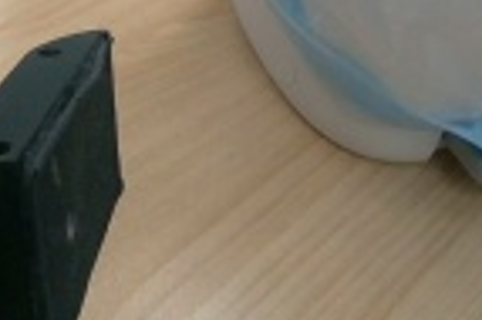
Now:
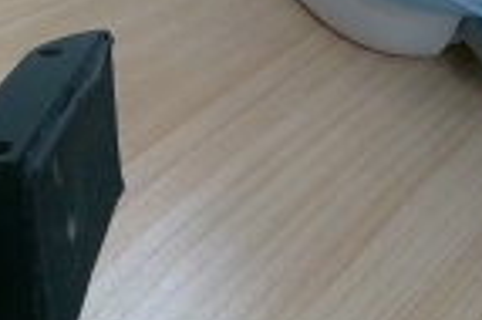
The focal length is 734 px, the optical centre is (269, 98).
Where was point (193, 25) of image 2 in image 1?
[206, 143]
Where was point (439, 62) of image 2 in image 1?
[430, 166]
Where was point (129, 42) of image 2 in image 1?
[148, 161]
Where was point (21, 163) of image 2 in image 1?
on the gripper
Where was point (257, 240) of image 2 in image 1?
out of view
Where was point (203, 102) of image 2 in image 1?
[216, 216]
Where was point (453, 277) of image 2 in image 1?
out of view
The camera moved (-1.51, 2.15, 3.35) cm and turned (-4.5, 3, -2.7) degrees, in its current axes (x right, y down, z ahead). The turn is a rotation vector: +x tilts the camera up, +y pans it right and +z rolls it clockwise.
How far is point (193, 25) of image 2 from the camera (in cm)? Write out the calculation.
Match in image 1: (206, 143)
Lens distortion: small
Corrected for the turn = (206, 143) rotated by (4.5, -3, 2.7) degrees = (166, 81)
Shift in y = 81 − 25 = 56 px
Pixels from centre = 81 − 98 = -17 px
Depth = (focal length × move down − pixels from centre × move ahead) / shift = (734 × 2.15 − (-17) × 3.35) / 56 = (1578.1 − (-56.95)) / 56 = 1635.05 / 56 = 29.2 cm
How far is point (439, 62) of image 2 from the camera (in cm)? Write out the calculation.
Match in image 1: (430, 166)
Lens distortion: small
Corrected for the turn = (430, 166) rotated by (4.5, -3, 2.7) degrees = (388, 114)
Shift in y = 114 − 62 = 52 px
Pixels from centre = 114 − 98 = 16 px
Depth = (focal length × move down − pixels from centre × move ahead) / shift = (734 × 2.15 − 16 × 3.35) / 52 = (1578.1 − 53.6) / 52 = 1524.5 / 52 = 29.3 cm
